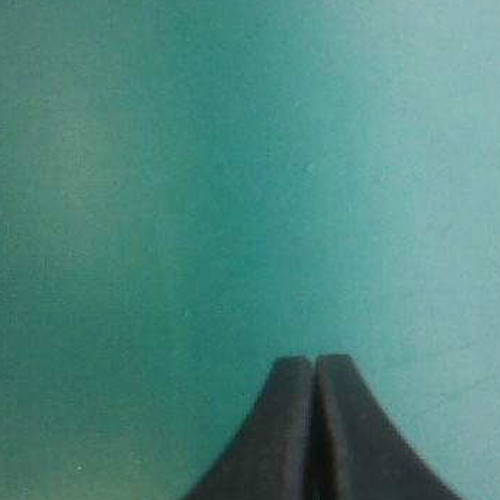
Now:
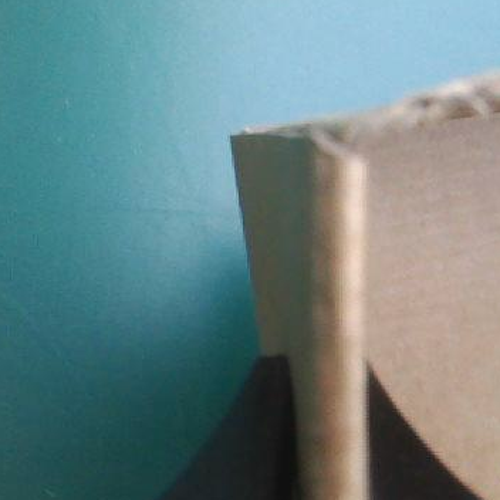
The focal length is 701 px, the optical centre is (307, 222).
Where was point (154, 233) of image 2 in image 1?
out of view
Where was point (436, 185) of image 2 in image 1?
out of view
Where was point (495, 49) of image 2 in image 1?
out of view
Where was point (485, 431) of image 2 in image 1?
out of view
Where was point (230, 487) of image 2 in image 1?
on the gripper
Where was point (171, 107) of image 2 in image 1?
out of view
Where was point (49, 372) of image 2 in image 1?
out of view
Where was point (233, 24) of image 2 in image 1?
out of view
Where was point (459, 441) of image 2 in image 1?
out of view
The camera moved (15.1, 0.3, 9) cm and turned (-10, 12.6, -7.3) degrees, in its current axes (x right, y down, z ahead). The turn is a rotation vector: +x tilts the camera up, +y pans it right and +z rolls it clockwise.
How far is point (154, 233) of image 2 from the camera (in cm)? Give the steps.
In image 1: out of view, so can't triangulate
Estimated depth ≈ 24.7 cm
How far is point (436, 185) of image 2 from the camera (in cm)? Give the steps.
In image 1: out of view, so can't triangulate
Estimated depth ≈ 16.2 cm
